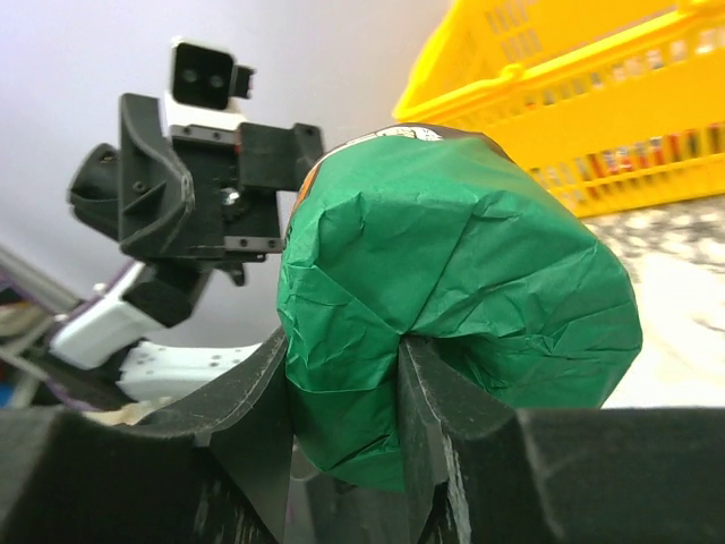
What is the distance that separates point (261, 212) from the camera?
31.1 centimetres

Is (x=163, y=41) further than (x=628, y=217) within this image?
Yes

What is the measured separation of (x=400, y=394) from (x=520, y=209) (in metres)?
0.058

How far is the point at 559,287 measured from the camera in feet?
0.393

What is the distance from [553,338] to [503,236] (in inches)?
1.33

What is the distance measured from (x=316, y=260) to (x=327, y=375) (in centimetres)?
3.2

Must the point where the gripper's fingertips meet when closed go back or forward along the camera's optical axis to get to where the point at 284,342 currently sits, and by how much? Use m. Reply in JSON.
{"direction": "back", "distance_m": 0.026}

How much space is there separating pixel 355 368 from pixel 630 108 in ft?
1.434

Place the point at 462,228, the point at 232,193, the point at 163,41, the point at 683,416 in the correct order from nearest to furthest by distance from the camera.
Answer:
1. the point at 683,416
2. the point at 462,228
3. the point at 232,193
4. the point at 163,41

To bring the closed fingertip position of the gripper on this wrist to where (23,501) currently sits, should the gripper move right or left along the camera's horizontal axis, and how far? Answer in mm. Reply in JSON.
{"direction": "left", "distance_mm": 20}

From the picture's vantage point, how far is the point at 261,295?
2.644ft

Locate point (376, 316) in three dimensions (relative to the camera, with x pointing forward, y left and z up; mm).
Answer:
(118, -3, -11)

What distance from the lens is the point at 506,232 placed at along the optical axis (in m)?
0.115

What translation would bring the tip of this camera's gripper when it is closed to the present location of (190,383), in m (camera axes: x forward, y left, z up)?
(0.380, 0.203, -0.111)

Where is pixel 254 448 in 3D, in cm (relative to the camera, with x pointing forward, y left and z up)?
(8.5, 2.1, -3.4)

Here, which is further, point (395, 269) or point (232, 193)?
point (232, 193)

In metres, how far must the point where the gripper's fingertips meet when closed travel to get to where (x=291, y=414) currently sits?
0.035

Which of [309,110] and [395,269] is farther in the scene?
[309,110]

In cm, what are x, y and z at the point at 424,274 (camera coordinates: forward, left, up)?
(11.6, -1.5, 0.0)

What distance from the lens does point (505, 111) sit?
0.468 m

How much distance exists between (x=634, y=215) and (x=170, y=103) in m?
0.518

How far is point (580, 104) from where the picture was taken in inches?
17.15

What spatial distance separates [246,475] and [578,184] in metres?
0.542

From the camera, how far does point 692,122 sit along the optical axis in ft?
1.367

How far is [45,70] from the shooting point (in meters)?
0.559

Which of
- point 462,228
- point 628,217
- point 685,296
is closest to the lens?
point 462,228

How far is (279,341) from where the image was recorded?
4.89 inches
